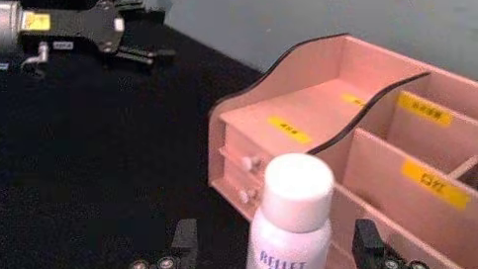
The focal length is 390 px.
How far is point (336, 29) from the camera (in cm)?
55.0
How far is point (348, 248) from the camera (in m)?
0.279
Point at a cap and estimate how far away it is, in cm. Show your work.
Position in the image: (298, 179)
Edges: (291, 231), (302, 154)
Size in the image = sqrt((302 - 291)^2 + (231 - 154)^2) = 78 px
Actual size: about 4.0 cm
Depth = focal length * actual size / size in the image = 390 * 4.0 / 78 = 20.0 cm
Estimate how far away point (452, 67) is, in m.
0.443
